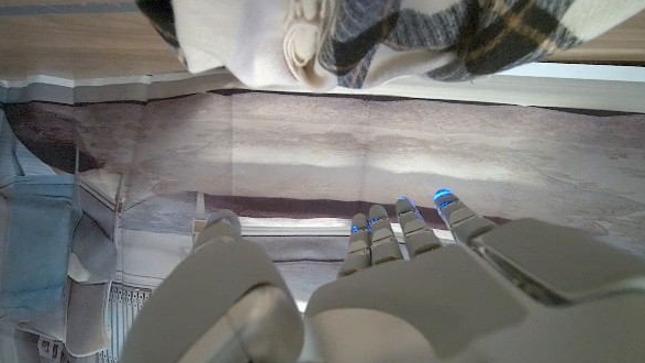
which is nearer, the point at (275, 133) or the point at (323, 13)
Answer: point at (323, 13)
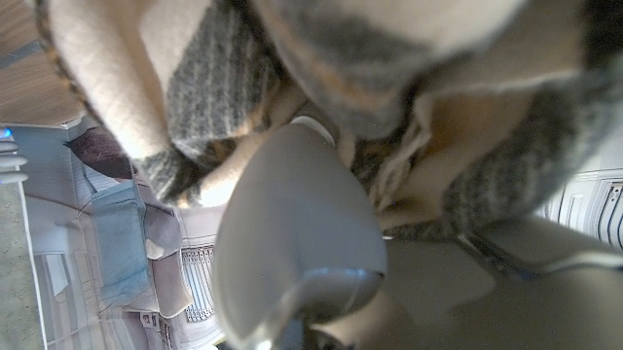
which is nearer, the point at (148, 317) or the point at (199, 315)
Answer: point at (199, 315)
